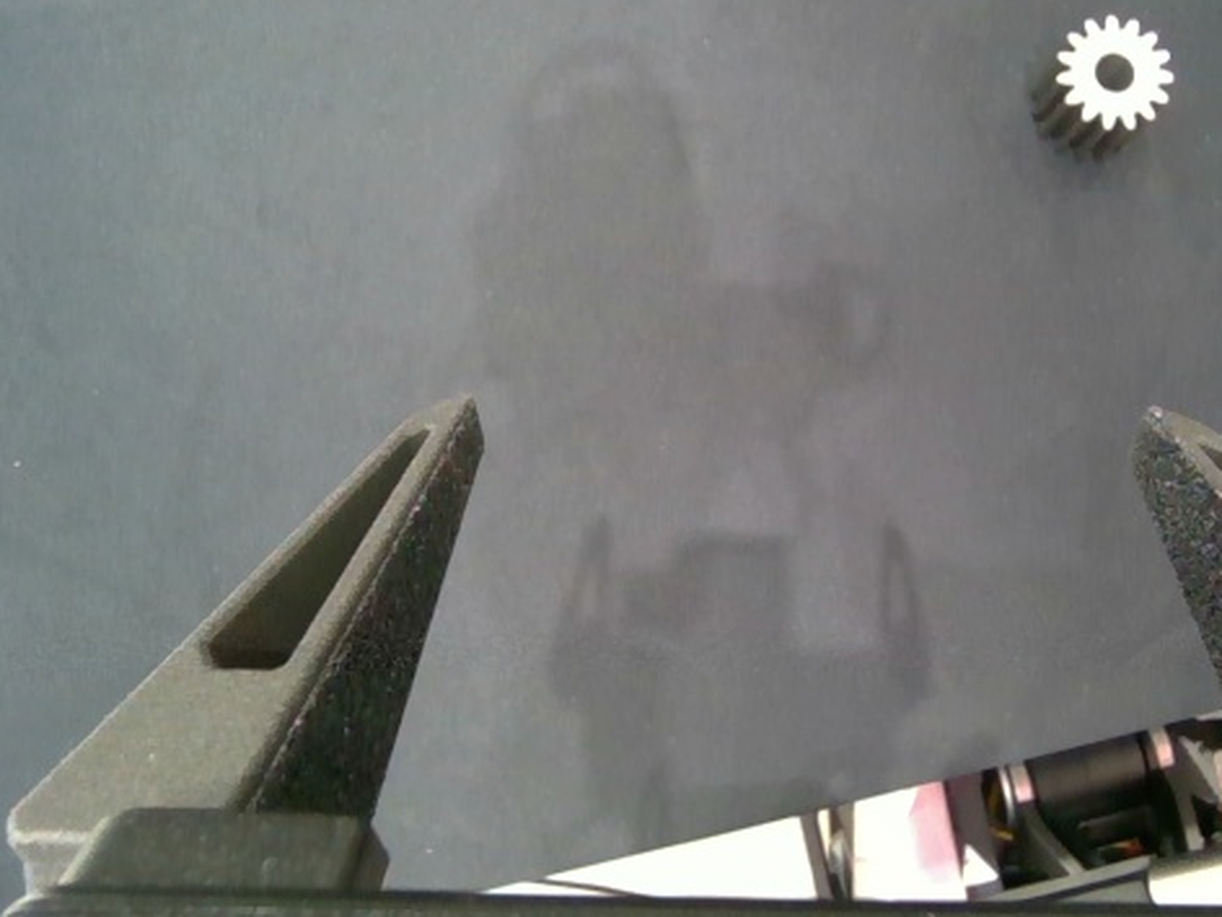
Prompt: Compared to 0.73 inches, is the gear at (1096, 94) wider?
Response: Yes

